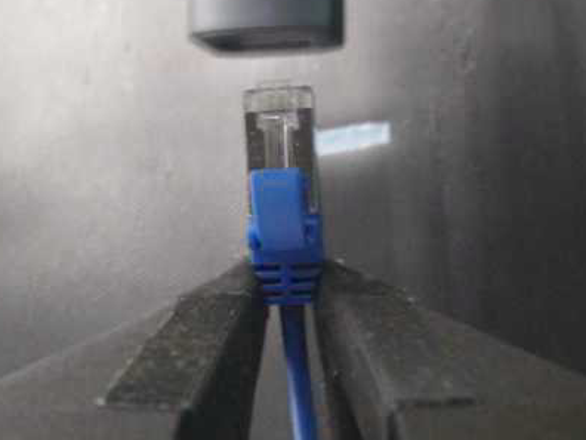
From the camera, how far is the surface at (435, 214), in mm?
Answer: around 232 millimetres
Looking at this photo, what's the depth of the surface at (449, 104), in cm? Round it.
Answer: around 24 centimetres
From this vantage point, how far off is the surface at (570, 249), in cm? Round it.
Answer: around 22 centimetres
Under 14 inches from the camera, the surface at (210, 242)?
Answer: yes
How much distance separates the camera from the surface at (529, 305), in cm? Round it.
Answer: around 22 centimetres
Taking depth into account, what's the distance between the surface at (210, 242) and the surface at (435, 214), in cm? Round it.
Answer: around 6 centimetres
